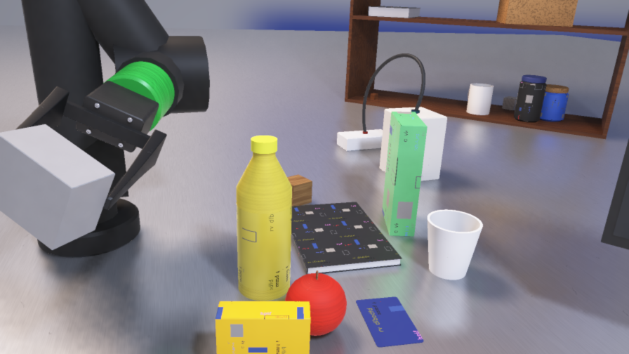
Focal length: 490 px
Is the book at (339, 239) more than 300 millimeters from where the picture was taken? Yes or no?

Yes

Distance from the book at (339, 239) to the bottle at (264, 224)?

Approx. 197 millimeters

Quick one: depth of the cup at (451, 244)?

Approx. 625 millimeters

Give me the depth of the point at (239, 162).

Approx. 1068 millimeters

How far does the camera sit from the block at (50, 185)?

Approx. 350 millimeters

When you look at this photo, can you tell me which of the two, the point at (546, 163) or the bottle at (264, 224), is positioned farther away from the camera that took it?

The point at (546, 163)

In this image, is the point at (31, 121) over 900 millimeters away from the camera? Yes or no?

No

